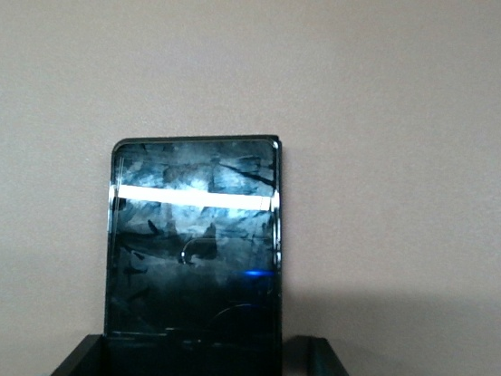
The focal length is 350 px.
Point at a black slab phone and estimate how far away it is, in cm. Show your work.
Position in the image: (192, 298)
Edges: (107, 285), (279, 285)
Size in pixels = 279 − 107 = 172 px
Actual size ≈ 7.0 cm
Depth = focal length × actual size / size in pixels = 350 × 7.0 / 172 = 14.2 cm
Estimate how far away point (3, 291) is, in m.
0.162
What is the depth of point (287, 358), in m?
0.147
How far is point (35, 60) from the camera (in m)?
0.169
